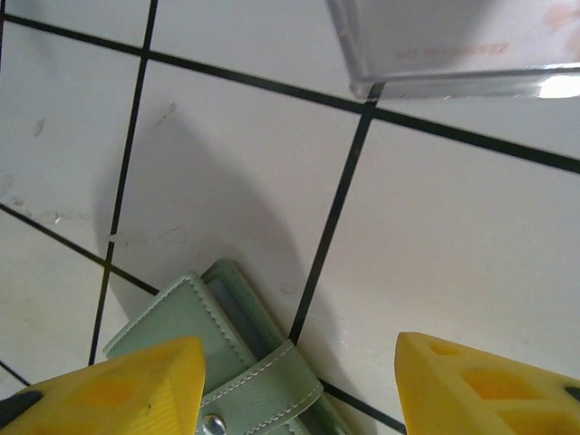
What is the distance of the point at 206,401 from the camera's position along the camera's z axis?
12.7 cm

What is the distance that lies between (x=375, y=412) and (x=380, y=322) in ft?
0.114

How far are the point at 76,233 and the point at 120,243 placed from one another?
0.030 meters

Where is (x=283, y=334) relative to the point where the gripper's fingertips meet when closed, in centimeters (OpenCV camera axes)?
(-0.5, 1.0, 4.7)

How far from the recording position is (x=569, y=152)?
0.098m

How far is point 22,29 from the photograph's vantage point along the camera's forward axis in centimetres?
17.9

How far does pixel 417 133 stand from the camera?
11.3 cm

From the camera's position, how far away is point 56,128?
0.178m

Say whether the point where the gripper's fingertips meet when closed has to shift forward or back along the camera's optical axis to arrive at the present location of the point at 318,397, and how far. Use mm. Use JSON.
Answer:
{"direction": "forward", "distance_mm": 32}

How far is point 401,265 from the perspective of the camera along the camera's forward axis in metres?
0.119

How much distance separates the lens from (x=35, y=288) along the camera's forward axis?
7.87 inches

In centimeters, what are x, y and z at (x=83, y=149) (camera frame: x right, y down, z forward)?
(-10.0, -3.5, 17.2)

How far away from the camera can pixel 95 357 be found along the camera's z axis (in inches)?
7.35

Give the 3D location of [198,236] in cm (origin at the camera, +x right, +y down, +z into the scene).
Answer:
(-3.9, 0.7, 15.1)

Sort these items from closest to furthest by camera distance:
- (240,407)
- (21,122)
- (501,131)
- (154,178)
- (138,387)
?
(138,387) → (501,131) → (240,407) → (154,178) → (21,122)

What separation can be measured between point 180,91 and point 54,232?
0.108m

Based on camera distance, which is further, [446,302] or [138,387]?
[446,302]

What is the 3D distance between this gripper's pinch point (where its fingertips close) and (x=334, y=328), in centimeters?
4.1

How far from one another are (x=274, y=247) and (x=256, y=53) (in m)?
0.073

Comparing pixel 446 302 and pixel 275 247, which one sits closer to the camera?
pixel 446 302

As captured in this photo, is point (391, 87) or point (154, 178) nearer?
point (391, 87)

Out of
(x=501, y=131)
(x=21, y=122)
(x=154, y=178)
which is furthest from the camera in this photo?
(x=21, y=122)

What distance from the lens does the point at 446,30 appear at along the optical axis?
0.348 ft

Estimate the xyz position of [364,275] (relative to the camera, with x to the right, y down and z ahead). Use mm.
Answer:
(26, 19, 125)

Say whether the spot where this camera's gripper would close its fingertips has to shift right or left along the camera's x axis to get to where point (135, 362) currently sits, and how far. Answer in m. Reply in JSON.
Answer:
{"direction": "left", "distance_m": 0.035}

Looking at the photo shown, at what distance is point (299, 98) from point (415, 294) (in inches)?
3.09
